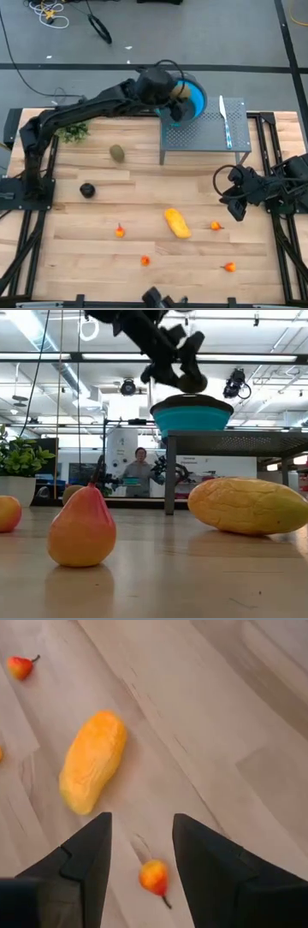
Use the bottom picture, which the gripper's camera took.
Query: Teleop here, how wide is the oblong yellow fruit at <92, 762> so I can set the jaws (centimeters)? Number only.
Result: 5.6
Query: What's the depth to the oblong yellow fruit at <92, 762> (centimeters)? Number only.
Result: 29.5
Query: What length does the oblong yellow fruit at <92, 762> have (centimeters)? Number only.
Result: 11.2
